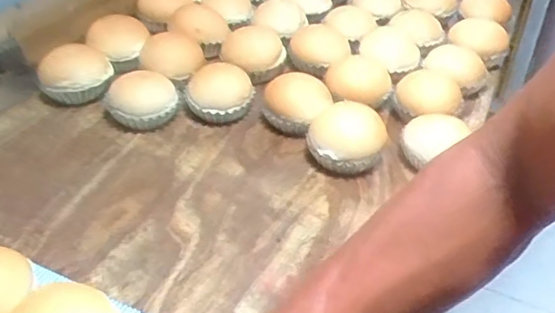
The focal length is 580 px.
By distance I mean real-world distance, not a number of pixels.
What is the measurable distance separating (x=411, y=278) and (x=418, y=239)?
23 millimetres

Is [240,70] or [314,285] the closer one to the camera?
[314,285]

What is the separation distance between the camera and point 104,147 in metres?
0.727

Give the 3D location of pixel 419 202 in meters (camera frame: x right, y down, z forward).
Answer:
(0.086, 0.027, 0.347)

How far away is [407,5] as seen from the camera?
1.006 metres

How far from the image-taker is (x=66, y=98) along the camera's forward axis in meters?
0.778

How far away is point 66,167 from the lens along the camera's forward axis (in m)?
0.704

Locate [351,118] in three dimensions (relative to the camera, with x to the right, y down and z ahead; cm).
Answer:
(9.3, -4.8, 73.3)

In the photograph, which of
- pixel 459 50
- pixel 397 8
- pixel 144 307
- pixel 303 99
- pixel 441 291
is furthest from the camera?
pixel 397 8

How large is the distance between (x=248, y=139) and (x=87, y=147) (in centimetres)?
20.5

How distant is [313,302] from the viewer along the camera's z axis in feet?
1.165

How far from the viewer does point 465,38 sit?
947mm

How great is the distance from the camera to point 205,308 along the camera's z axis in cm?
55.9

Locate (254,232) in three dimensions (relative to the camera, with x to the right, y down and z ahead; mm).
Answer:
(-26, 84, 642)

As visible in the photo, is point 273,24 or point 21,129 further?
point 273,24

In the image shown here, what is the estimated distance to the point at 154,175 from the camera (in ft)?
2.293

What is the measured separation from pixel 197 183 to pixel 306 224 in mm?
144

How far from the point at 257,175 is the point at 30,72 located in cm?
34.8

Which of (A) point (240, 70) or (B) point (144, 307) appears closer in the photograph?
(B) point (144, 307)

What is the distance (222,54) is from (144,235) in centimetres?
35.8

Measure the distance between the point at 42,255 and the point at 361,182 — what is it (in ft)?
1.218

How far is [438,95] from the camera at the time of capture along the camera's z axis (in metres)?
0.819

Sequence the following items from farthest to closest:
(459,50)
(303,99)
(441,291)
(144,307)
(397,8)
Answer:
(397,8), (459,50), (303,99), (144,307), (441,291)
